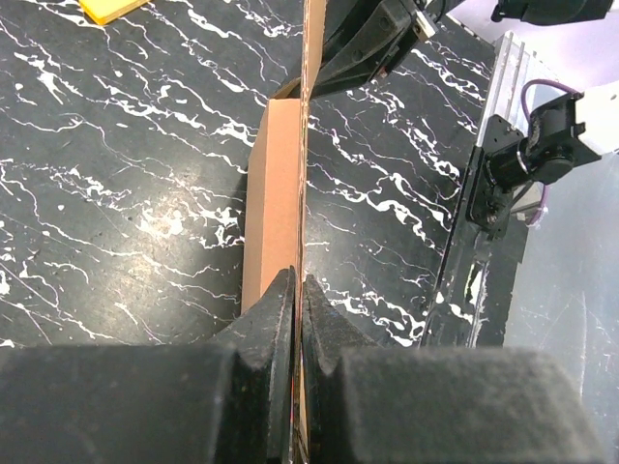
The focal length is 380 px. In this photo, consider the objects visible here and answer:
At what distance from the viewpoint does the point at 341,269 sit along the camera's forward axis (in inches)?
17.44

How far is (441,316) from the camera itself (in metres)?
0.48

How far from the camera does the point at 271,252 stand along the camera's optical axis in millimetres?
269

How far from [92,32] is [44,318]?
0.970ft

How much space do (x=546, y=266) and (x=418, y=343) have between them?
0.28m

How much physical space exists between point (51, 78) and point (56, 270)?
192 mm

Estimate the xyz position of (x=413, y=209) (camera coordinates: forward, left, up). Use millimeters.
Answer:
(503, -147, 33)

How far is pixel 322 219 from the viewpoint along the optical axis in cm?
44.8

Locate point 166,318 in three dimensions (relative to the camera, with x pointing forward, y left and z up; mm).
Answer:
(361, 130, -80)

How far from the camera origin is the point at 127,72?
0.40 metres

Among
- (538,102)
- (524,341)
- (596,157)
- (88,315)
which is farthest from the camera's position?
(538,102)

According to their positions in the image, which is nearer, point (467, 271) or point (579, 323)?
point (467, 271)

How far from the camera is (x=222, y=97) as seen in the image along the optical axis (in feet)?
1.43

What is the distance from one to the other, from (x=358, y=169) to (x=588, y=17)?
10.20 inches

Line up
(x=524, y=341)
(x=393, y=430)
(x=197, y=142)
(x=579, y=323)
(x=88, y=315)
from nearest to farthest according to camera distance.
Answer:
(x=393, y=430) < (x=88, y=315) < (x=197, y=142) < (x=524, y=341) < (x=579, y=323)

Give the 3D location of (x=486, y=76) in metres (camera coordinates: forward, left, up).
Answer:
(0.626, -0.306, 0.263)

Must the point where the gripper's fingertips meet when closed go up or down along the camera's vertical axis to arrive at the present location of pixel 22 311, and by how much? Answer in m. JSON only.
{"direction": "down", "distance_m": 0.047}

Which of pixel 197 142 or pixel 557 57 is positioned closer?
pixel 197 142

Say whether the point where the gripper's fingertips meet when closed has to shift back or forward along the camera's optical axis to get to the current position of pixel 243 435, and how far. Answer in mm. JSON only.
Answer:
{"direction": "back", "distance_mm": 102}

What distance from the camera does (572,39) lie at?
25.39 inches

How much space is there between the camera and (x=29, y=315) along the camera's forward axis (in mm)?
321

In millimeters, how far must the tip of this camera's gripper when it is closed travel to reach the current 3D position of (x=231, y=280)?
255

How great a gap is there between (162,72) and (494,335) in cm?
52.7

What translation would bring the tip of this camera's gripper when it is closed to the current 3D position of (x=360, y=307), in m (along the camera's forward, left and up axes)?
(0.291, -0.069, -0.066)

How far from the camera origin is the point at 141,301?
0.36 metres

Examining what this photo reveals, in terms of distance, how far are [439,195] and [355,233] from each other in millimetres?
151

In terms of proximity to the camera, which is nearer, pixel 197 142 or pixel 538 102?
pixel 197 142
